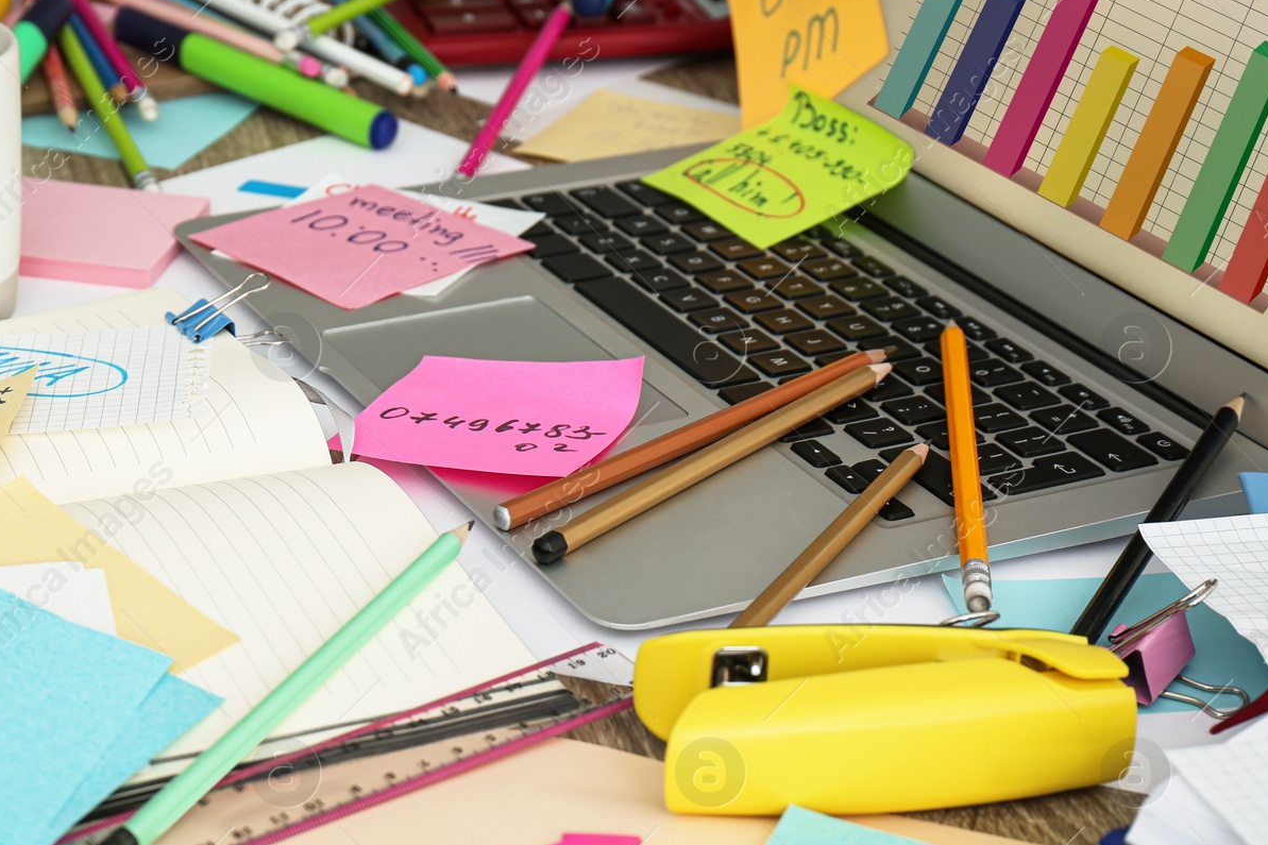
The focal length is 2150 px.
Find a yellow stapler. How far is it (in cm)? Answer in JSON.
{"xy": [880, 716], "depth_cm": 46.5}
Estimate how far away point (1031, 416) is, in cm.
62.3
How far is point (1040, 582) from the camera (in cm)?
57.2
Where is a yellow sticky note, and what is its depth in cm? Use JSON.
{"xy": [53, 543], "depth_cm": 51.4}
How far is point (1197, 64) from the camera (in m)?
0.614
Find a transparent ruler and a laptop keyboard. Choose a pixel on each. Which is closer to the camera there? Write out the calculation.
Transparent ruler: at (256, 812), depth ≈ 46.7 cm
Laptop keyboard: at (826, 324), depth ≈ 66.9 cm
Comparison: 46.7 < 66.9
Answer: transparent ruler
